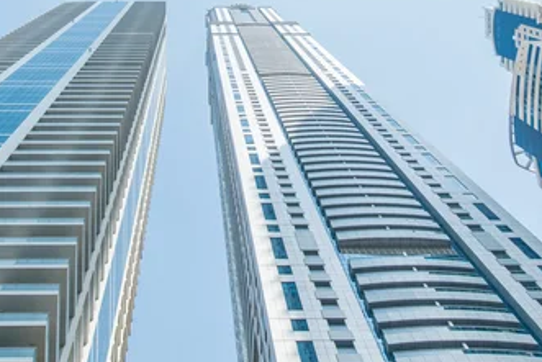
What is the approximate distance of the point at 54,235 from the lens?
50.0m

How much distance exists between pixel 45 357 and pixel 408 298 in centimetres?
3586

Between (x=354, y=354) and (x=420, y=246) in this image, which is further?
(x=420, y=246)

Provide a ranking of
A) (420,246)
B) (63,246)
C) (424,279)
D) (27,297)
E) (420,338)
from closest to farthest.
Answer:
(27,297)
(63,246)
(420,338)
(424,279)
(420,246)

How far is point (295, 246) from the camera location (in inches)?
2829

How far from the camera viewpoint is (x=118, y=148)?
76988 millimetres

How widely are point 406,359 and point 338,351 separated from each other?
5.61 metres

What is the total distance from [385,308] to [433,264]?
36.8 feet

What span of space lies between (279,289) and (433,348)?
1574 cm

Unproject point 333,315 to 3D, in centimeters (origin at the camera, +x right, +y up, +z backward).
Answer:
(560, -1206, -5898)

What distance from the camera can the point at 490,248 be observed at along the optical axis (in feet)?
243

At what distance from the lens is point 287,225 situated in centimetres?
7680

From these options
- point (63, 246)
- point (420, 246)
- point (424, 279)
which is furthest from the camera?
point (420, 246)

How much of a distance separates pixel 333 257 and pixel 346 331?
1403 cm

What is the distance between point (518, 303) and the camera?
61.5 metres

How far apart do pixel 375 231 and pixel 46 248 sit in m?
40.1

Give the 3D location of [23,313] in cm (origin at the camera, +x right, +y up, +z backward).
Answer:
(-1408, -758, -3798)

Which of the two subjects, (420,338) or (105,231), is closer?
(420,338)

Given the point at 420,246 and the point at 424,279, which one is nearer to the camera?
the point at 424,279

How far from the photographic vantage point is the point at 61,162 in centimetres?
6582

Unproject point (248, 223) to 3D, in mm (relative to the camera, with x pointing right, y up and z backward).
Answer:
(-2703, -5120, -79116)

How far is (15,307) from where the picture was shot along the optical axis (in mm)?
38629

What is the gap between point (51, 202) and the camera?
56.8m
